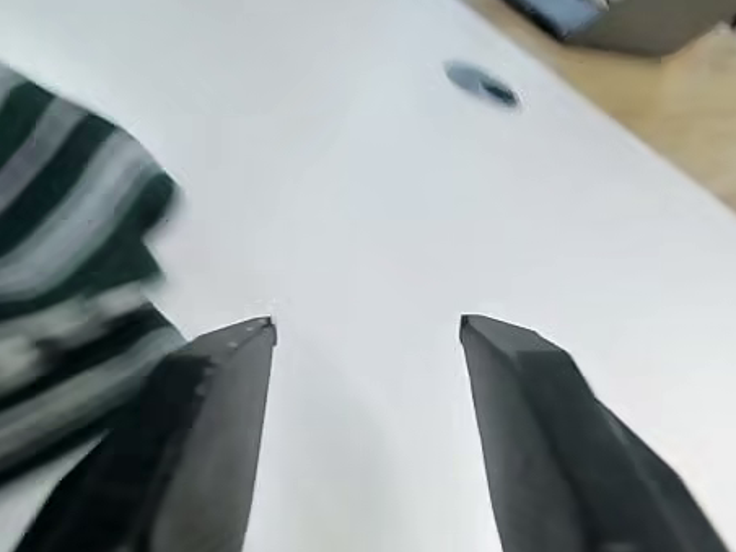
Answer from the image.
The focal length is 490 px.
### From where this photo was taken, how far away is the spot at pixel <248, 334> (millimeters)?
89 mm.

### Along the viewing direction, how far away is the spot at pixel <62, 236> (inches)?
That's 6.0 in.

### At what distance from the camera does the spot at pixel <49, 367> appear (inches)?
That's 4.8 in.

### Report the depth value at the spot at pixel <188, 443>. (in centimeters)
I'd estimate 5.9 cm.

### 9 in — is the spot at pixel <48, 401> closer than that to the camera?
Yep.

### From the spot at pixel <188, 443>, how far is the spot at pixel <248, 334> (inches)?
The distance is about 1.2 in.

